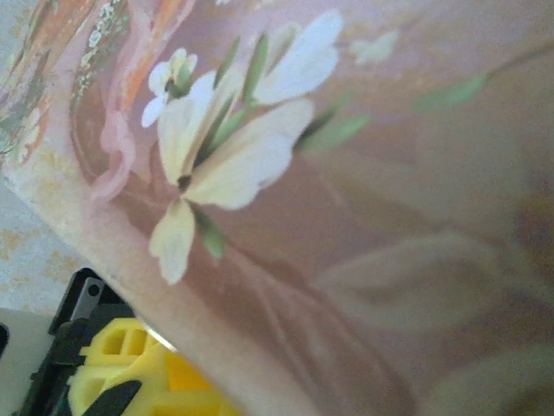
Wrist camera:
Query: Is the spot at pixel (46,372) less than 30cm out from the lens?
[A] Yes [B] No
Result: A
Query: Does the gap between the lens and the spot at pixel (50,263) exceed 96cm?
[A] No [B] Yes
Result: A
Query: What distance is there between the spot at pixel (50,263) and the spot at pixel (107,307)?
[A] 81cm [B] 51cm
Result: B
Query: How far from the camera would you say the spot at pixel (10,20) is?
[A] 76cm [B] 49cm [C] 116cm
Result: B
Query: Need depth of the spot at pixel (30,377) from the camera.
[A] 15cm [B] 33cm
Result: A
Query: what depth is the spot at pixel (74,306) at
[A] 39cm [B] 18cm
Result: B
